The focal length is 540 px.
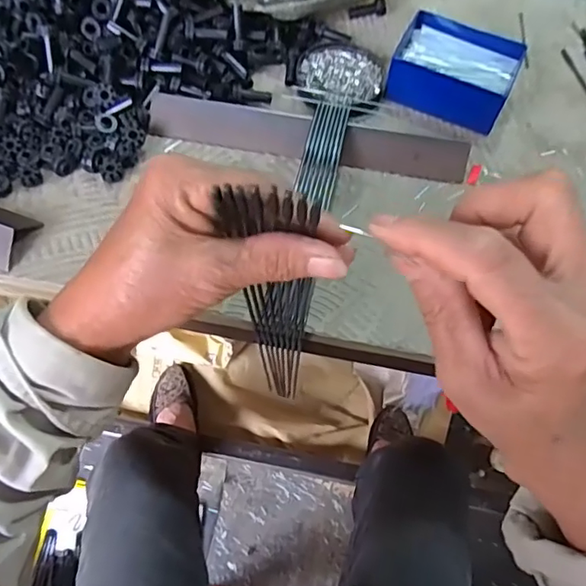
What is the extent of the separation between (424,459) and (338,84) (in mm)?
389

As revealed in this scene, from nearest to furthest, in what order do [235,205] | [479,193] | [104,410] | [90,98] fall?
1. [479,193]
2. [235,205]
3. [104,410]
4. [90,98]

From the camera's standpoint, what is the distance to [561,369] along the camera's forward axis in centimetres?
17.1

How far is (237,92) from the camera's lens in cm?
52.6

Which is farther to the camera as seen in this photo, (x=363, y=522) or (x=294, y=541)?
(x=294, y=541)

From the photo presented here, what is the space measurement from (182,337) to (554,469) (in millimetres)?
942

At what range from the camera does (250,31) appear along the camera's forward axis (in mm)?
553

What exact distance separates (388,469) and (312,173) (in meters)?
0.316

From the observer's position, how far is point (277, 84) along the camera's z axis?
1.789ft

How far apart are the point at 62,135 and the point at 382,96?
299 millimetres

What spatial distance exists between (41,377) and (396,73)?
1.426 ft

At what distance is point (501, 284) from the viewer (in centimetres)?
16.8

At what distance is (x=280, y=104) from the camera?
533mm

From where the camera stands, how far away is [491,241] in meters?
0.170

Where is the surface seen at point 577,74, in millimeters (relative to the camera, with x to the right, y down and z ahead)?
(295, -225, 586)

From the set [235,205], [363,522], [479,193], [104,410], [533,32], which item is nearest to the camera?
[479,193]

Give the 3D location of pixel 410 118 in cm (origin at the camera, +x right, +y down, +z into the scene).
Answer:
(11.2, -16.6, 53.9)

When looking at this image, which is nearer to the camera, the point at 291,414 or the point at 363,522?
the point at 363,522

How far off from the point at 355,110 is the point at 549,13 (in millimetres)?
279

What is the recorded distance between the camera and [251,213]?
0.732 ft

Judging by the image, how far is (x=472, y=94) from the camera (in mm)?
517

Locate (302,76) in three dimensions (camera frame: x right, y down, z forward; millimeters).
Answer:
(9, -206, 540)

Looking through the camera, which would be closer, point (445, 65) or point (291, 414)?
point (445, 65)
